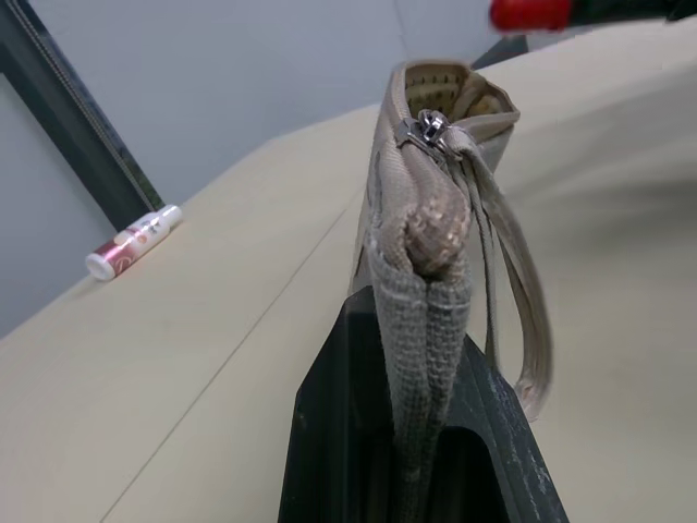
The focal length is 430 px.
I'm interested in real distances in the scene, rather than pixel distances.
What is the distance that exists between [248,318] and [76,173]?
757 millimetres

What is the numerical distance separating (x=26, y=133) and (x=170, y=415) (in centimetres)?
80.2

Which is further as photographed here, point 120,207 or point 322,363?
point 120,207

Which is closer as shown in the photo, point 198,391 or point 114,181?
point 198,391

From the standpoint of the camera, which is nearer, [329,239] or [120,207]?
[329,239]

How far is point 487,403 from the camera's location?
63 millimetres

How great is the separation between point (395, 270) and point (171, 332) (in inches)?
12.06

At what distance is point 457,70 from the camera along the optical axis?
141 mm

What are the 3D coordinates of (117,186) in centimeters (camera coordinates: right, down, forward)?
(-47.2, -15.7, 86.8)

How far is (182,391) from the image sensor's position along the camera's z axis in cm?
25.6

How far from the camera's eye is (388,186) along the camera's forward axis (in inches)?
2.88

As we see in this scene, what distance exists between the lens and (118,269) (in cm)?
50.3

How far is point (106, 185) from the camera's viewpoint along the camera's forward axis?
0.859 m

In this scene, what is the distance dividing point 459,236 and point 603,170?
0.264 meters

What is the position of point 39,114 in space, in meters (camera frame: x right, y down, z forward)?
(-0.568, -0.275, 0.778)

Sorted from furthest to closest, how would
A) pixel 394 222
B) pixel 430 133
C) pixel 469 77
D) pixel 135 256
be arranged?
pixel 135 256
pixel 469 77
pixel 430 133
pixel 394 222

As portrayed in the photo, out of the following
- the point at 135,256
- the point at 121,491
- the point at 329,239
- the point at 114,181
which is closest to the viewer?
the point at 121,491

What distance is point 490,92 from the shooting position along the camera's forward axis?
147mm

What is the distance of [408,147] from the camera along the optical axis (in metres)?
0.085

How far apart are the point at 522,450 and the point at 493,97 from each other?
124 millimetres

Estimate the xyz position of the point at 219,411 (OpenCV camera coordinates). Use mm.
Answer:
(-68, 79, 227)

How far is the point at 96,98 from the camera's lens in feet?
2.733

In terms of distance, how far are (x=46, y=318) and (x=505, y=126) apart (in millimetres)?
531
